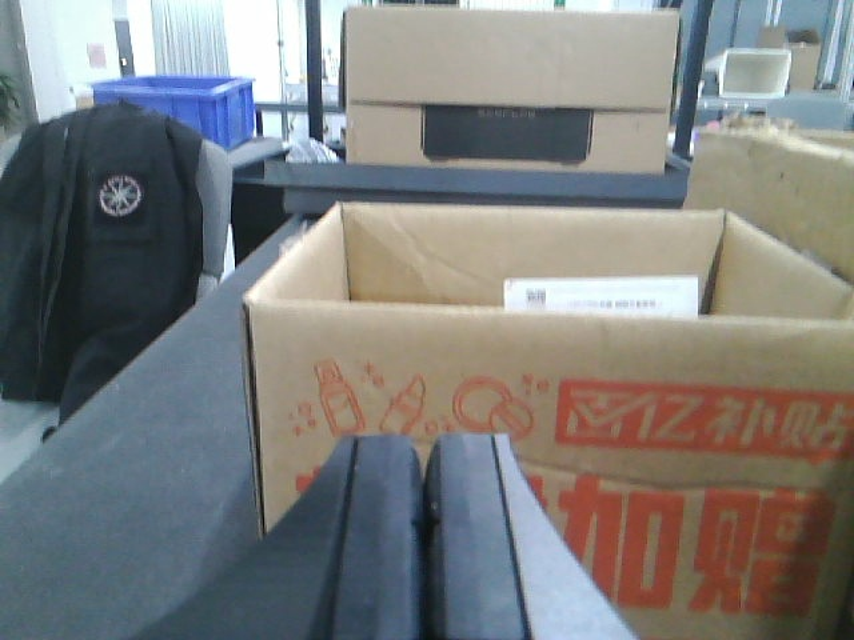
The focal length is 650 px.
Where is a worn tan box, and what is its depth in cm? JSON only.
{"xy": [499, 90], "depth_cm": 90.4}
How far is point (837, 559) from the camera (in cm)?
22.0
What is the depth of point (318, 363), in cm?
21.2
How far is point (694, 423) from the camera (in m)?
0.209
